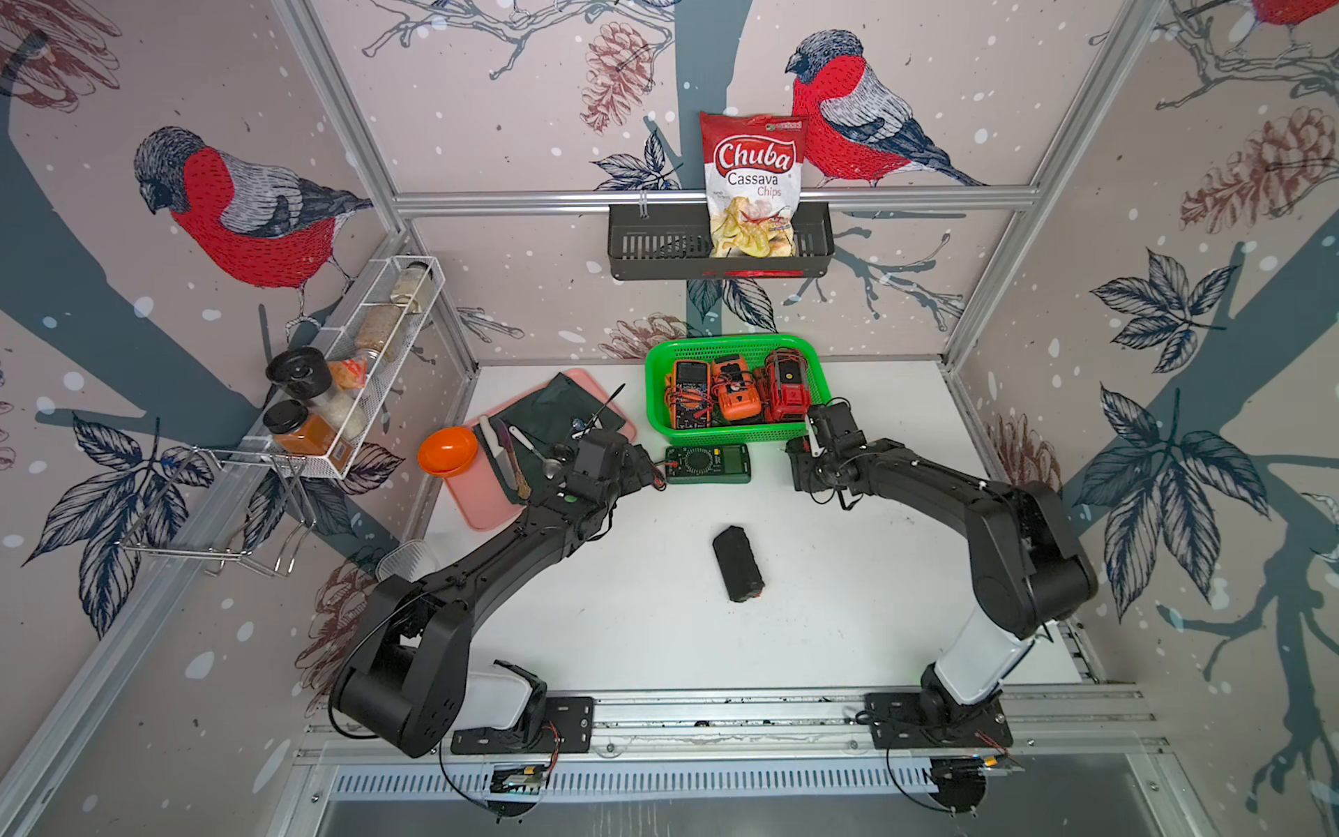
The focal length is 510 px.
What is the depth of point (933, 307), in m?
1.201
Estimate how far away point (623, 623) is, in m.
0.851
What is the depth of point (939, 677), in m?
0.653
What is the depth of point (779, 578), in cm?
88.6
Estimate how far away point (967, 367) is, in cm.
124.9
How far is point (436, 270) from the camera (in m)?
0.928
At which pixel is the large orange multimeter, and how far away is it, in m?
(738, 395), 1.047 m
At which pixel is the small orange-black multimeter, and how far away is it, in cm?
(688, 384), 106.8 cm
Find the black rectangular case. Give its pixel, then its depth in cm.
(743, 577), 87.0 cm
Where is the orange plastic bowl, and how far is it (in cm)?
(448, 450), 101.5 cm
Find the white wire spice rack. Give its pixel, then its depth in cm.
(342, 375), 69.5 cm
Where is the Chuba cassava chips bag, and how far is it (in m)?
(754, 162), 0.828 m
